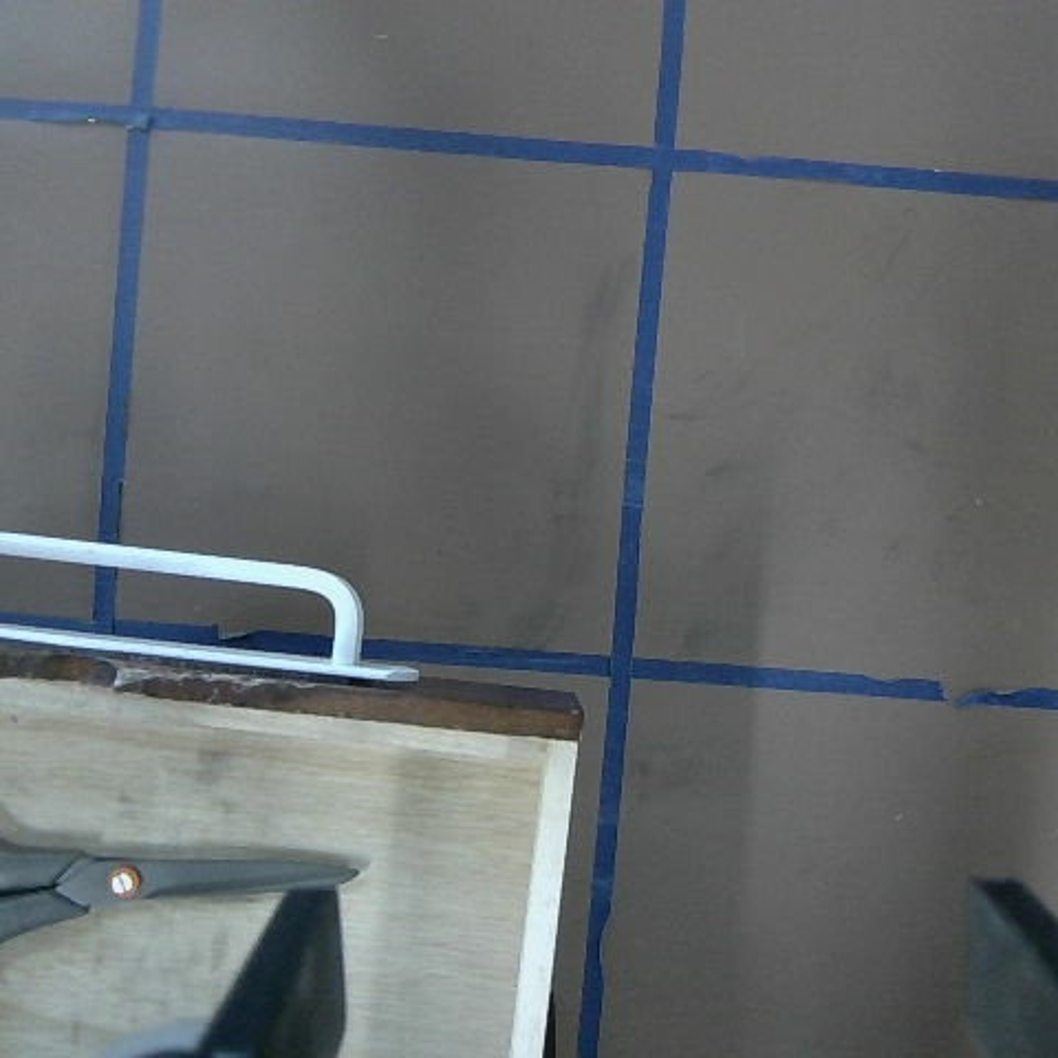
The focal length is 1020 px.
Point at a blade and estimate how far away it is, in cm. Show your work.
Location: (102, 882)
Opposite edges: (60, 882), (342, 882)
Apparent span = 342 − 60 = 282 px
Real span ≈ 9.8 cm
Distance = focal length × real span / apparent span = 1020 × 9.8 / 282 = 35.4 cm
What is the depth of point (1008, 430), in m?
0.48
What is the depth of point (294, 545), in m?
0.48
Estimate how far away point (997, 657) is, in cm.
48.8
